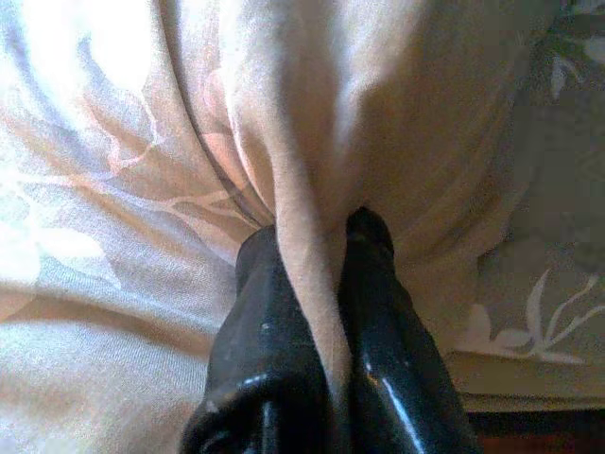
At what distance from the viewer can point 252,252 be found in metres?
0.07

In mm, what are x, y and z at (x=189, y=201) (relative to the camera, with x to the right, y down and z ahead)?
(-29, -6, 99)

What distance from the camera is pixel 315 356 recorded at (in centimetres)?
5.4

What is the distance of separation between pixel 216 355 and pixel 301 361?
1.4cm

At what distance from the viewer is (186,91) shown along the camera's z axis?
93 mm

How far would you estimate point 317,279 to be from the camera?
5.9 cm

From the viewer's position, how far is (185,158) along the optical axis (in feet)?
0.31

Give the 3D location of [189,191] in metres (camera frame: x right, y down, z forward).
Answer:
(-0.028, -0.008, 0.099)

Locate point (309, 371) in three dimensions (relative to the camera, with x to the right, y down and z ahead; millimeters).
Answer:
(2, 21, 53)

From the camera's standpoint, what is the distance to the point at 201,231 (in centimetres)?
10.0

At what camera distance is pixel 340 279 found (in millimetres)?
63

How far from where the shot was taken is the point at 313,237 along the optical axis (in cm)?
6.4

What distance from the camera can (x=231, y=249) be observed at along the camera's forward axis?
90 mm
